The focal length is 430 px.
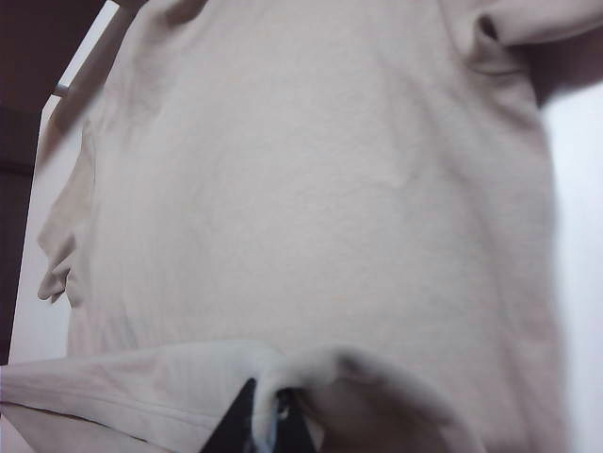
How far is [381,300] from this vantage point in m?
0.199

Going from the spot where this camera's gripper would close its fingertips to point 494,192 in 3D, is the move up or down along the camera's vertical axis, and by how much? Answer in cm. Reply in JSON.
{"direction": "up", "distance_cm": 5.0}

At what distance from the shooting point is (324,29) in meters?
0.260

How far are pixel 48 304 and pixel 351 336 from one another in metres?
0.648

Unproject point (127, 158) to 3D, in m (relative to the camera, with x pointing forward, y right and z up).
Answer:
(0.483, -0.201, 0.075)

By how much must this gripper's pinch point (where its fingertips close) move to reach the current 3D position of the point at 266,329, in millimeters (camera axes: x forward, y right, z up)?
(161, -15, -25)

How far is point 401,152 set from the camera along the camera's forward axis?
0.673ft

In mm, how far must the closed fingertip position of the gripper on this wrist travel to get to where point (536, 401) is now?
100

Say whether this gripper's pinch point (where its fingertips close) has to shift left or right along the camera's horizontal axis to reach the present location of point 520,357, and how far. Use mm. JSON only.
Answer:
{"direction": "right", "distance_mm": 83}

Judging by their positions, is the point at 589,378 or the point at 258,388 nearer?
the point at 258,388

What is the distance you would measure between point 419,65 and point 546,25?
0.188 ft

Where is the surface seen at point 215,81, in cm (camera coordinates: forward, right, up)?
(35.6, -7.6, 11.9)

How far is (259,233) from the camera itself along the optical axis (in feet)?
0.909

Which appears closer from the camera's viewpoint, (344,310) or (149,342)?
(344,310)

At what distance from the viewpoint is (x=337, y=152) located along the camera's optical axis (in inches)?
9.27

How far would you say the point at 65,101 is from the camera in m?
0.810

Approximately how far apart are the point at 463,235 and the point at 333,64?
0.132m

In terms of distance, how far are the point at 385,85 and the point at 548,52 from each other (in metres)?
0.076

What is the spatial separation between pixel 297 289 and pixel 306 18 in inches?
6.76

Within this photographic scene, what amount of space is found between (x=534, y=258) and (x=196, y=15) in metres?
0.373

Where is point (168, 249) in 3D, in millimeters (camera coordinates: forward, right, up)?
(371, -120, -21)

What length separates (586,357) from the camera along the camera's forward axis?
13.8 centimetres

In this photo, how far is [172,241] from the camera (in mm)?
367

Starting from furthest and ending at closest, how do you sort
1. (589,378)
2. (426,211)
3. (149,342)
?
1. (149,342)
2. (426,211)
3. (589,378)

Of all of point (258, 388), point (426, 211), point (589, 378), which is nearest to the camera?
point (258, 388)

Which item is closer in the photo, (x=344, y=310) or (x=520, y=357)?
(x=520, y=357)

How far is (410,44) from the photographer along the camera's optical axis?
21.1cm
